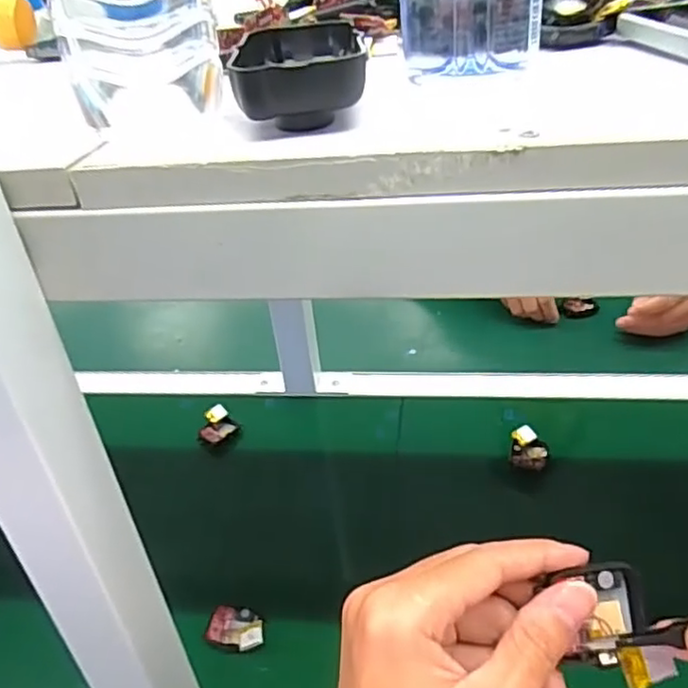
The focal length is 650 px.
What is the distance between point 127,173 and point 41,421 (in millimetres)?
112

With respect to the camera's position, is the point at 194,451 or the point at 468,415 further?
the point at 468,415

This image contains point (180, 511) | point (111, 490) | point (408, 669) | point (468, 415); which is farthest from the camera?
point (468, 415)

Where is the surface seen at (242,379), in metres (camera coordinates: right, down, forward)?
(-0.126, 0.044, 0.806)

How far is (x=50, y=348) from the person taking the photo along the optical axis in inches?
11.06

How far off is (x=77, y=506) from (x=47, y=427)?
0.145ft

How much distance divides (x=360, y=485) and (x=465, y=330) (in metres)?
0.369

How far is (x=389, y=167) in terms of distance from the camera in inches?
9.00

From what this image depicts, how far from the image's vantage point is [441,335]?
0.923 meters

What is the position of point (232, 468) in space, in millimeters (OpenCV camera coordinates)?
(-129, 144, 758)

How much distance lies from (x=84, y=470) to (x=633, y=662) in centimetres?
25.2

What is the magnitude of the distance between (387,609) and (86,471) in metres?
0.158

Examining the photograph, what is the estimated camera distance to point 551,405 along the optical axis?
51.25 inches

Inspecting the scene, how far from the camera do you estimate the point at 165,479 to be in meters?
0.713

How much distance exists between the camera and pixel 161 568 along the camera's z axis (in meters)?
0.700

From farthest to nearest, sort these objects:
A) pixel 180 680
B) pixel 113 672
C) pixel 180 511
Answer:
1. pixel 180 511
2. pixel 180 680
3. pixel 113 672

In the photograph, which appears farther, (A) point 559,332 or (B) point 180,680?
(A) point 559,332

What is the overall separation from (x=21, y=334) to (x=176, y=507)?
0.492 m

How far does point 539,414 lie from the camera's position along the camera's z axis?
4.261 feet

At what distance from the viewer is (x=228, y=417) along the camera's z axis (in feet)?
2.504

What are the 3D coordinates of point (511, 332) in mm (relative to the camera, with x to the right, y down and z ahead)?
(227, -16, 885)

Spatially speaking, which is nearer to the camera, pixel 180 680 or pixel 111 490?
pixel 111 490

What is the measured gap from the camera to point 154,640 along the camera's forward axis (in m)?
0.374
